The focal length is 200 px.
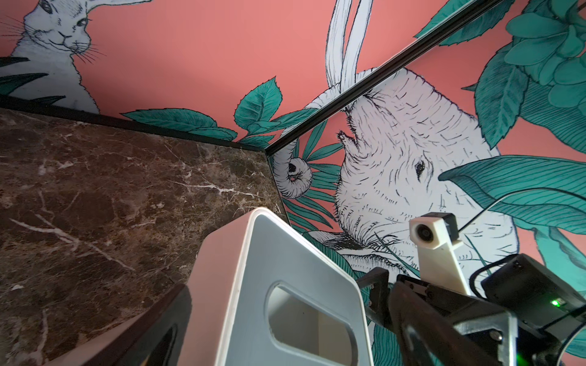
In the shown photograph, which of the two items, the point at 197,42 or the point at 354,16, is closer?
the point at 197,42

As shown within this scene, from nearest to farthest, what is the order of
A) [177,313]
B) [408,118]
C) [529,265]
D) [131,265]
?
1. [177,313]
2. [529,265]
3. [131,265]
4. [408,118]

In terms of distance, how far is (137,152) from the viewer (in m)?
0.446

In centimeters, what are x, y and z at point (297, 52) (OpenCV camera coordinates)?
(2.3, -28.9, 50.5)

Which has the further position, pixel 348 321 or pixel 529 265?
pixel 529 265

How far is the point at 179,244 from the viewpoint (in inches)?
17.20

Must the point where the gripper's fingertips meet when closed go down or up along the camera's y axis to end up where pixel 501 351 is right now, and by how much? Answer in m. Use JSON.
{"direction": "down", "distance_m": 0.078}

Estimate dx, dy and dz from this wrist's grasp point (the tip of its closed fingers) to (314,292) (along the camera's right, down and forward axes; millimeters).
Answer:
(22, 38, 74)

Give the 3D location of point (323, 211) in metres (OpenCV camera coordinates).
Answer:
(0.138, 0.124, 0.797)

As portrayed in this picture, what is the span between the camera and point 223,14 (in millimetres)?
364

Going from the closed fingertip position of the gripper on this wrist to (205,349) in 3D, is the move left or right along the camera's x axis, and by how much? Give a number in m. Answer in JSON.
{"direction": "left", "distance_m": 0.038}

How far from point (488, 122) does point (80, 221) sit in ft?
3.020

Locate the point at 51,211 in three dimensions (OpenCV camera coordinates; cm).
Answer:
(-35.7, 4.8, 30.9)

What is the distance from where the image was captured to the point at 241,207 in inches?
24.66

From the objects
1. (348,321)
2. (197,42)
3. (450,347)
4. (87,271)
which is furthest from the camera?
(197,42)

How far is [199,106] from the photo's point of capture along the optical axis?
0.538 m

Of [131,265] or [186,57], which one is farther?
[186,57]

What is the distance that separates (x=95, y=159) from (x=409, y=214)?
79.5cm

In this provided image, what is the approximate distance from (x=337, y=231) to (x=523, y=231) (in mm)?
481

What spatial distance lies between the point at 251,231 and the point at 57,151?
0.422 meters

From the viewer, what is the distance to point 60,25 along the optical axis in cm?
29.2

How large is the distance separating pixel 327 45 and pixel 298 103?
20.2 cm

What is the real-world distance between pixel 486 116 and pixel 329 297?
26.34 inches

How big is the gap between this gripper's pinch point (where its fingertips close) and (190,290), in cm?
7.7

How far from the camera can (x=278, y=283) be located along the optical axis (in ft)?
0.461

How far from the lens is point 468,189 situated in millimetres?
566

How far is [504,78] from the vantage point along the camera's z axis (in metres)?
0.534
